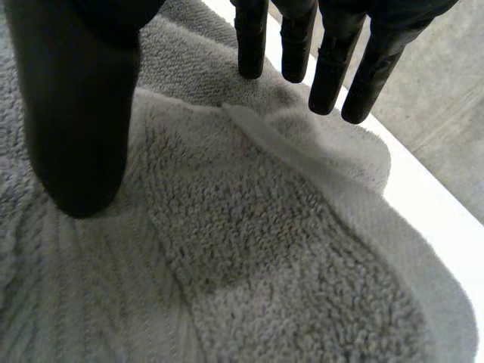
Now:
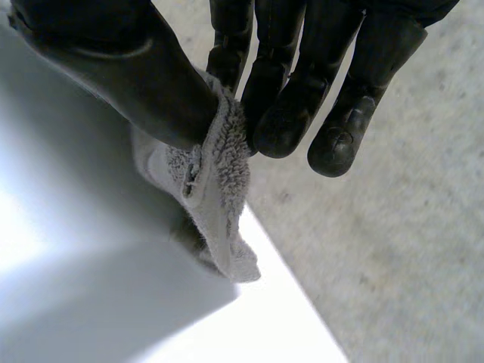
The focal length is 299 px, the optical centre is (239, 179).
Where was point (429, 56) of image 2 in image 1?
out of view
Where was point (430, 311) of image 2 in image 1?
out of view
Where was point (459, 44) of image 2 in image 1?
out of view
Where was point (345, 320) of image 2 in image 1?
out of view
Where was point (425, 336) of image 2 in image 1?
out of view
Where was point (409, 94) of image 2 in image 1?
out of view
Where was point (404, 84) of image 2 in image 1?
out of view
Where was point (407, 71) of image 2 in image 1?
out of view
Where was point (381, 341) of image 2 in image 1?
out of view
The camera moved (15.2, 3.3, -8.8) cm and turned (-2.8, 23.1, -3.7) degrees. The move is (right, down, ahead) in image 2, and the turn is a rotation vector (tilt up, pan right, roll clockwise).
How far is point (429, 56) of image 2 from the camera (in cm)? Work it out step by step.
Match in image 1: out of view, so can't triangulate
Depth ≈ 48.3 cm
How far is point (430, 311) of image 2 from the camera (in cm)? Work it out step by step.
Match in image 1: out of view, so can't triangulate
Depth ≈ 47.4 cm
